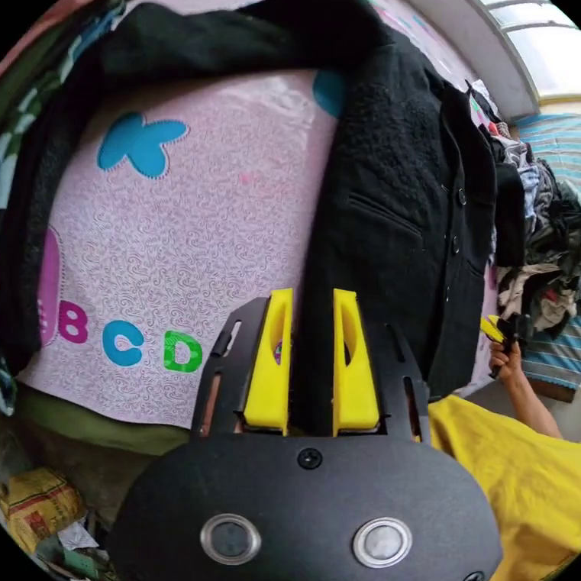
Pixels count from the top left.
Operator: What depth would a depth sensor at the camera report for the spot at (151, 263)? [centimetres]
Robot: About 17.0 centimetres.
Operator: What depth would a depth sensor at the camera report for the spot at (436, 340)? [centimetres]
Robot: About 30.4 centimetres.
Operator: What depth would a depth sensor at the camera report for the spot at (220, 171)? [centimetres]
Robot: About 18.9 centimetres.
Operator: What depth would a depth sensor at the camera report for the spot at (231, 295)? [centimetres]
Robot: About 20.2 centimetres.
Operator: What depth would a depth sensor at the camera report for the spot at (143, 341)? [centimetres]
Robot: About 16.9 centimetres.
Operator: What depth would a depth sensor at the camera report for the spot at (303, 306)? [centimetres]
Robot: About 22.2 centimetres.
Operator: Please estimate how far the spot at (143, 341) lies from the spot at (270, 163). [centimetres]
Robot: About 21.9 centimetres.
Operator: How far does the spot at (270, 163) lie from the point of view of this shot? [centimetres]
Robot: About 20.9 centimetres.
